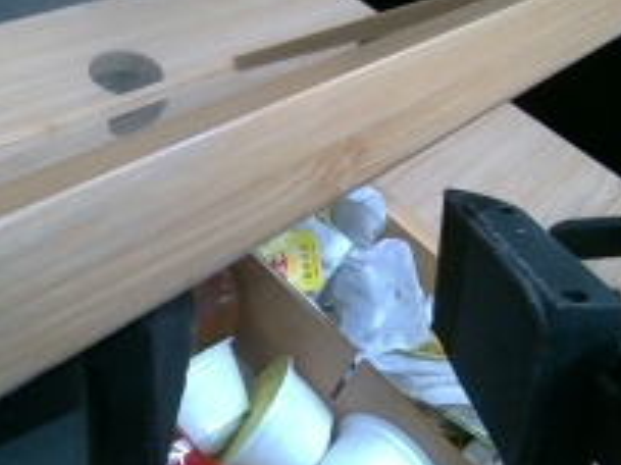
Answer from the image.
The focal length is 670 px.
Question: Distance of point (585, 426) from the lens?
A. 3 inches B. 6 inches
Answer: A.

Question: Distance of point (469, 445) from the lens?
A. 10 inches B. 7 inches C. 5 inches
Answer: A.

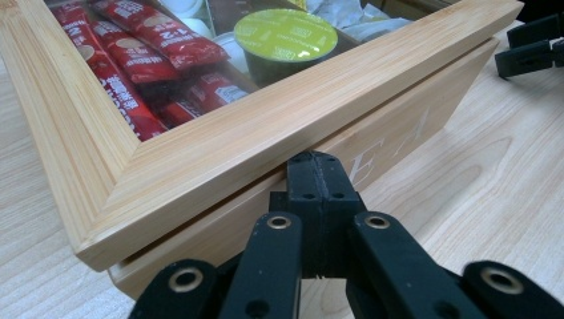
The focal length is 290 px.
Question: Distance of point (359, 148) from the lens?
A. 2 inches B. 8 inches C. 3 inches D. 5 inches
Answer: D.

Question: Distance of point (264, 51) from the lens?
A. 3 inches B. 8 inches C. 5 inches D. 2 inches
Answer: C.

